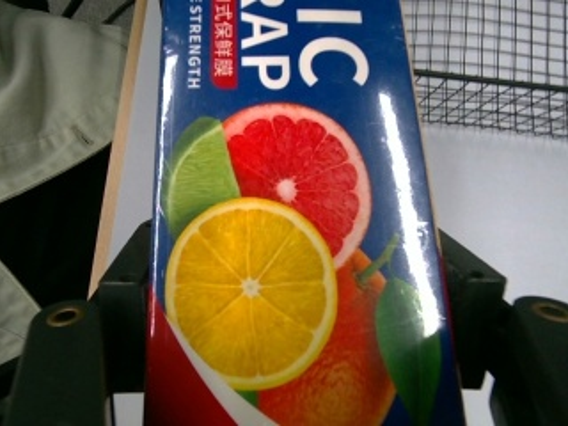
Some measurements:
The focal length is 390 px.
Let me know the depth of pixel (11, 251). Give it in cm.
Roughly 28.6 centimeters from the viewpoint.

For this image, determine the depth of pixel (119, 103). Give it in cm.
I'd estimate 29.1 centimeters.

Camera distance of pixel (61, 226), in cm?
The depth is 31.5 centimeters.

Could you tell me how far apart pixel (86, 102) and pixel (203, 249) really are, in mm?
Close to 330 millimeters.

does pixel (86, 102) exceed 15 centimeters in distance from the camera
Yes

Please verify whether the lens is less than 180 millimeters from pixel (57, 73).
No

